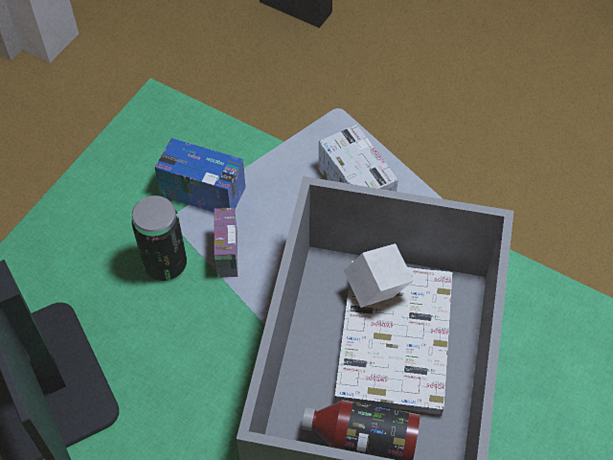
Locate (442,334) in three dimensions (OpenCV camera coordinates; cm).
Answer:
(19.8, 15.2, 142.0)

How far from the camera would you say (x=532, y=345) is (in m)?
1.44

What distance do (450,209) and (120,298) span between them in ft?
1.69

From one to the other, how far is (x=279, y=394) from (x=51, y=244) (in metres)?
0.44

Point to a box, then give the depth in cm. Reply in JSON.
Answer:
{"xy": [200, 176], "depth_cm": 151.1}

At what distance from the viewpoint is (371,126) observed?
2.65 meters

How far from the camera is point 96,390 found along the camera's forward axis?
1393 millimetres

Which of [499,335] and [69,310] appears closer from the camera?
[499,335]

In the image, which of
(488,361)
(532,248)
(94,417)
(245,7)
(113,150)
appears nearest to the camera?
(488,361)

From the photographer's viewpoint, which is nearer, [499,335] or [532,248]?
[499,335]

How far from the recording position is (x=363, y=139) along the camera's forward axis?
155.4 cm

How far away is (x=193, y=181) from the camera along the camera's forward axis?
1514 millimetres

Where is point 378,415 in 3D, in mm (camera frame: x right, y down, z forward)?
(97, 247, 1308)

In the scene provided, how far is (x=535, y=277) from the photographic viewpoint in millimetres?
1504

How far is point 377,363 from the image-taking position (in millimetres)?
1396

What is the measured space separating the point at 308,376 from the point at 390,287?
0.573 feet

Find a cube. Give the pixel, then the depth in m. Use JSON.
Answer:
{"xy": [377, 275], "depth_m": 1.383}

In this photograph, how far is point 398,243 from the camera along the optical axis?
1472 millimetres

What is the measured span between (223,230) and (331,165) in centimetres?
20.8
